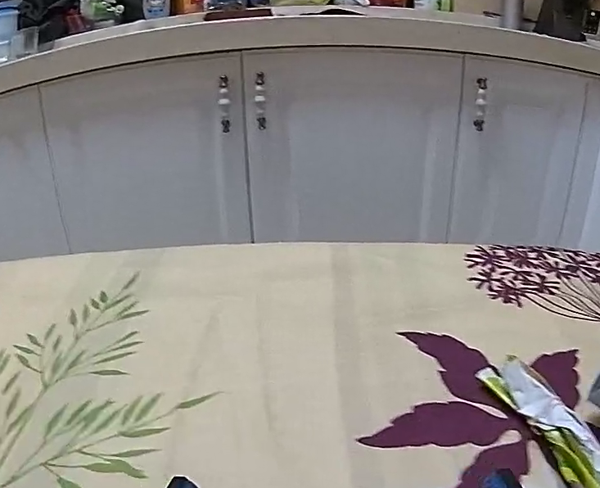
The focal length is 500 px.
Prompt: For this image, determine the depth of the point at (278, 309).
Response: Approximately 28.7 centimeters.

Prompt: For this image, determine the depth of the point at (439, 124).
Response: Approximately 100.7 centimeters.

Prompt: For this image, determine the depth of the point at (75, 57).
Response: Approximately 90.7 centimeters.

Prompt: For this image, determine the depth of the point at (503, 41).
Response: Approximately 90.7 centimeters.

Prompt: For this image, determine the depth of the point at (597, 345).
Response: Approximately 24.4 centimeters.

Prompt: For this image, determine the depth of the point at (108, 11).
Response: Approximately 138.1 centimeters.

